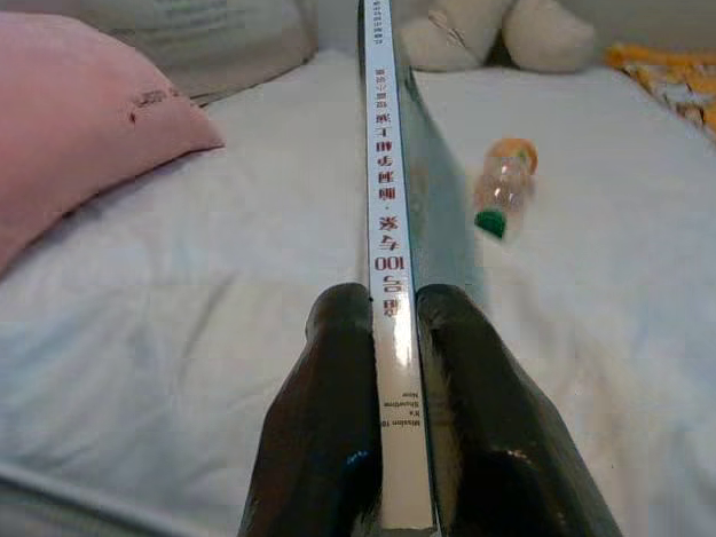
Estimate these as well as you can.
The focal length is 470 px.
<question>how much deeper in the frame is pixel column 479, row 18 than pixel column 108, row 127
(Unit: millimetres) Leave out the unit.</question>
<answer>639</answer>
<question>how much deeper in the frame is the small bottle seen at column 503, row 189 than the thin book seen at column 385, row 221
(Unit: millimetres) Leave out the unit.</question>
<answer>399</answer>
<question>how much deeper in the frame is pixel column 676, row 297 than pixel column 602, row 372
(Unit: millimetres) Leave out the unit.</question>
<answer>78</answer>
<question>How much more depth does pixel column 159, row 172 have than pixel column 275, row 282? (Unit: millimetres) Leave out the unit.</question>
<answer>186</answer>
